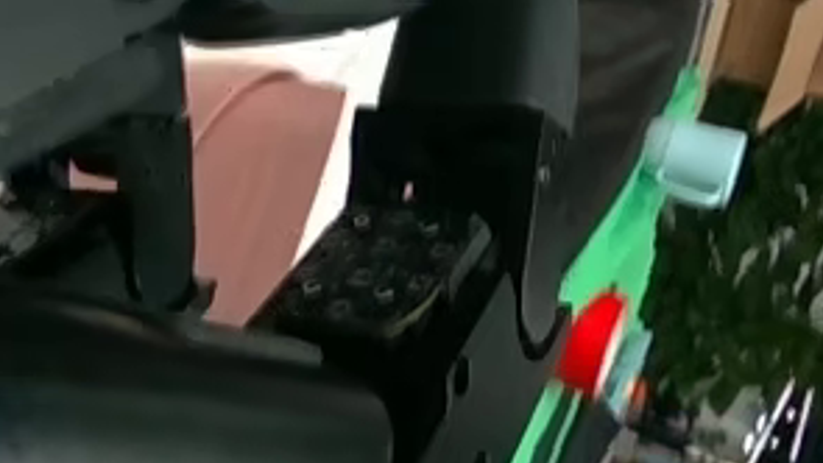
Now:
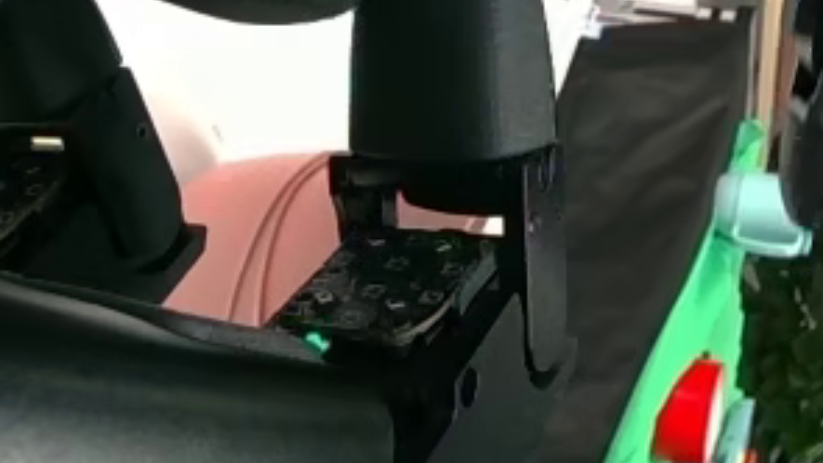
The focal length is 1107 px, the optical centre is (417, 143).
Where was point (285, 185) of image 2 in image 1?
[236, 89]
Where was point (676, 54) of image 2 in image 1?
out of view
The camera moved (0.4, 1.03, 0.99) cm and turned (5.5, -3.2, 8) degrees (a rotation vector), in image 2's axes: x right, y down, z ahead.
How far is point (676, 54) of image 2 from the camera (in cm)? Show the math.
Match in image 1: out of view, so can't triangulate
Depth by eye ≈ 107.4 cm
